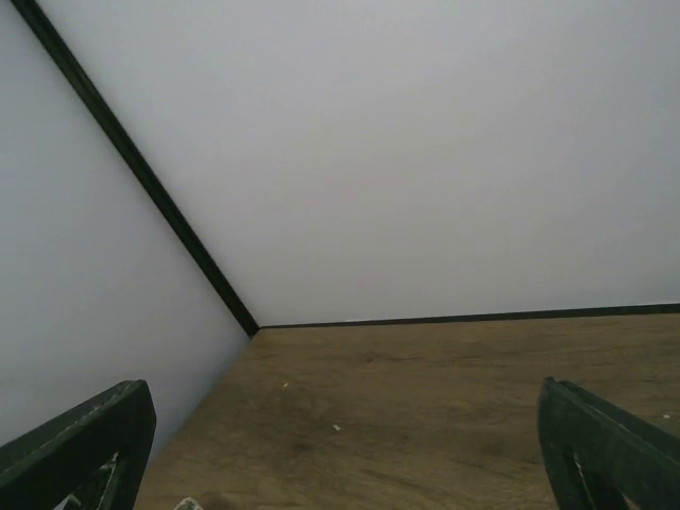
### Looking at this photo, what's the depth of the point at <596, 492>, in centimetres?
7.9 centimetres, roughly.

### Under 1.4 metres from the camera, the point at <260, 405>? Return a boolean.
True

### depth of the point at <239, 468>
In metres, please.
0.672 metres.

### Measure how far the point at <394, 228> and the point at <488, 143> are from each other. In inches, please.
About 8.6 inches.

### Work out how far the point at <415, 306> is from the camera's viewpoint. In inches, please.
Looks like 31.9 inches.

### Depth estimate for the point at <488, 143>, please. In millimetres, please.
I'd estimate 571 millimetres.

